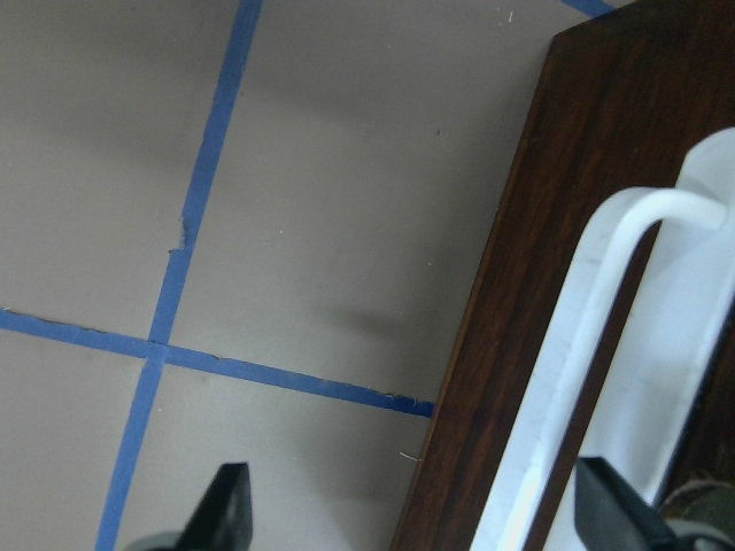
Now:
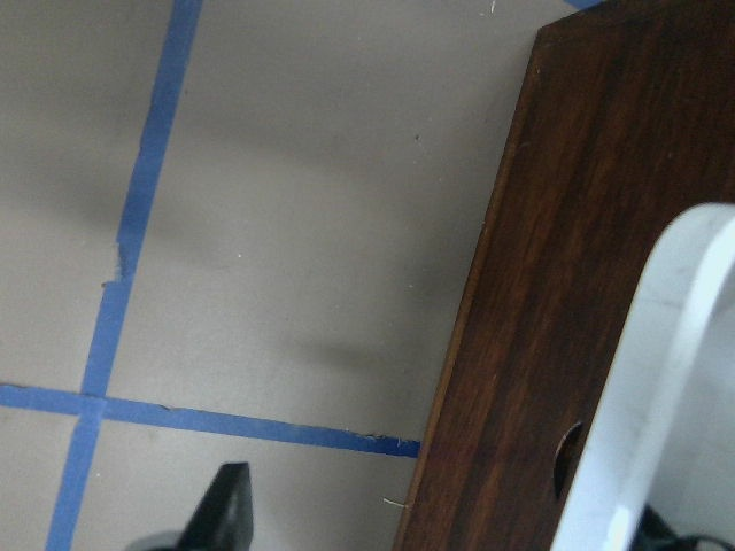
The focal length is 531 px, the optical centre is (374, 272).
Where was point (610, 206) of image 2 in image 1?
[595, 193]
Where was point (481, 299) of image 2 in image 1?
[491, 276]
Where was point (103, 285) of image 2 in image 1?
[170, 251]
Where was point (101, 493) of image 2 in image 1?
[161, 425]
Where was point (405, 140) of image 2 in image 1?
[428, 135]
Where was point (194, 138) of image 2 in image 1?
[247, 130]
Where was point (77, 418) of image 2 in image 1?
[145, 361]
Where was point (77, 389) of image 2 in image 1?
[146, 337]
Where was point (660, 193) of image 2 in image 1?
[633, 182]
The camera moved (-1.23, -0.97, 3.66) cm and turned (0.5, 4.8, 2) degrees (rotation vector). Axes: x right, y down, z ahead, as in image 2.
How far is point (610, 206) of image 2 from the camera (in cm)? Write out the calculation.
Match in image 1: (595, 193)
Lens distortion: small
With the camera's turn undone = (595, 193) rotated by (-0.5, -4.8, -2) degrees = (542, 193)
Parallax in x = 542 - 610 = -68 px
Pixels from centre = 542 - 374 = 168 px
Depth = (focal length * move right - pixels from centre * move ahead) / parallax = (531 * (-1.23) - 168 * 3.66) / (-68) = (-653.13 - 614.88) / (-68) = -1268.01 / (-68) = 18.6 cm
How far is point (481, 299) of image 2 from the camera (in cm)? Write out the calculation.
Match in image 1: (491, 276)
Lens distortion: small
With the camera's turn undone = (491, 276) rotated by (-0.5, -4.8, -2) degrees = (445, 277)
Parallax in x = 445 - 481 = -36 px
Pixels from centre = 445 - 374 = 71 px
Depth = (focal length * move right - pixels from centre * move ahead) / parallax = (531 * (-1.23) - 71 * 3.66) / (-36) = (-653.13 - 259.86) / (-36) = -912.99 / (-36) = 25.4 cm
